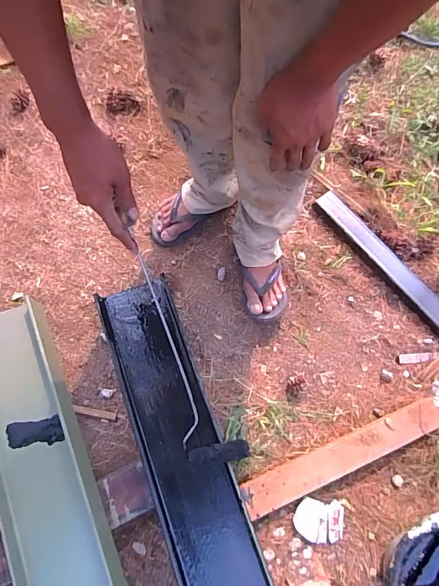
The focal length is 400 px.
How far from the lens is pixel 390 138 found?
1077mm

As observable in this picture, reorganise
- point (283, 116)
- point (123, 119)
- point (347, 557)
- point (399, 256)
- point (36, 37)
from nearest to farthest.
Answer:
point (36, 37) → point (283, 116) → point (347, 557) → point (399, 256) → point (123, 119)

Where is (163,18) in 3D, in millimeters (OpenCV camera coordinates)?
(-80, -391, 564)

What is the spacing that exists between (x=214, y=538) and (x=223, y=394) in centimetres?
27.4

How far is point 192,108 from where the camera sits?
72.7 cm

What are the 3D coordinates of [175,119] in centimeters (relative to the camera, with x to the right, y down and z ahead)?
(-8.6, -34.1, 77.5)

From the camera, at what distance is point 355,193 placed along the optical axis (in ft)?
3.435

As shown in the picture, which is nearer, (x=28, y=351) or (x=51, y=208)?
(x=28, y=351)

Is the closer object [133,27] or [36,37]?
[36,37]

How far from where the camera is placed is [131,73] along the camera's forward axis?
1.129 meters

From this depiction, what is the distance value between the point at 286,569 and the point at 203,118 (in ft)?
2.913

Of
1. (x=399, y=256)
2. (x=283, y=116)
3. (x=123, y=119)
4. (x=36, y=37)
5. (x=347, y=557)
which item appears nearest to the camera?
(x=36, y=37)

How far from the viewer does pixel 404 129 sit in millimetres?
1089

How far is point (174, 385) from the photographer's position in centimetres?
79.5

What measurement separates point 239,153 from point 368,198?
0.452 m

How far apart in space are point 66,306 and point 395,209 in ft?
2.795

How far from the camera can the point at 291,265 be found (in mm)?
977

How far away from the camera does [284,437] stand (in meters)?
0.839

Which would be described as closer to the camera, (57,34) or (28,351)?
(57,34)

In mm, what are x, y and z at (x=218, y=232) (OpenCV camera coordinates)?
(-2, -155, 1006)

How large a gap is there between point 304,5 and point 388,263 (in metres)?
0.664

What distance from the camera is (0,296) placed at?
0.941 m

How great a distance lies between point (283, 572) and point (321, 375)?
1.296 ft
